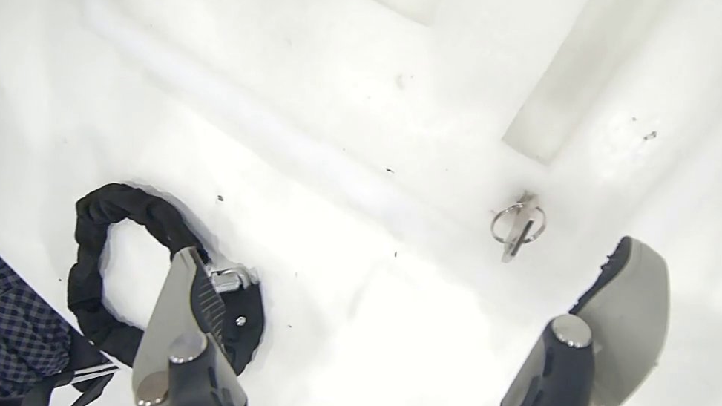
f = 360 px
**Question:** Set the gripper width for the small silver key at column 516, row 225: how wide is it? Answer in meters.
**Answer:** 0.023 m

